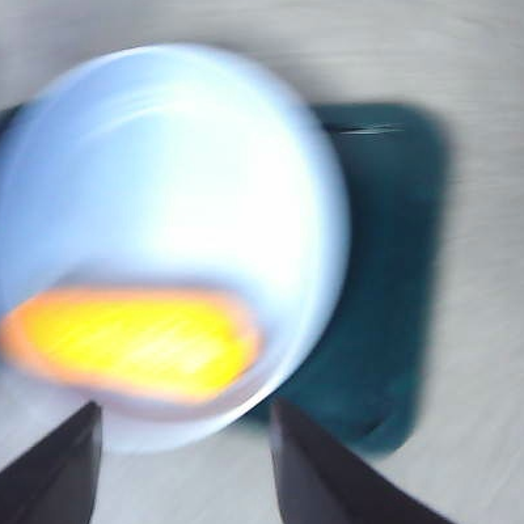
Q: How far in front of the end effector tip, along its axis, is the corn?
[A] 14 centimetres
[B] 6 centimetres
A: [A] 14 centimetres
Q: how far left or right do the fingers have to go to be in line with the corn
[A] left by 3 centimetres
[B] right by 3 centimetres
A: [A] left by 3 centimetres
Q: In this image, is the plate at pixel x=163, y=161 less than 10 centimetres from the tips of the fingers?
[A] No
[B] Yes
A: [A] No
